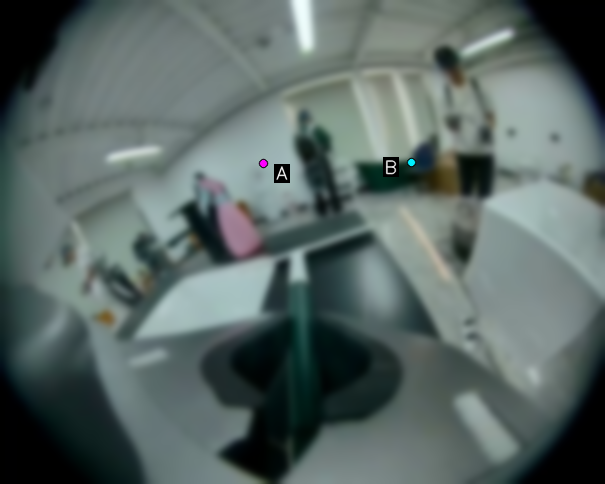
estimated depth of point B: 2.06m
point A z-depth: 2.89m
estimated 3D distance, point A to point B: 3.01m
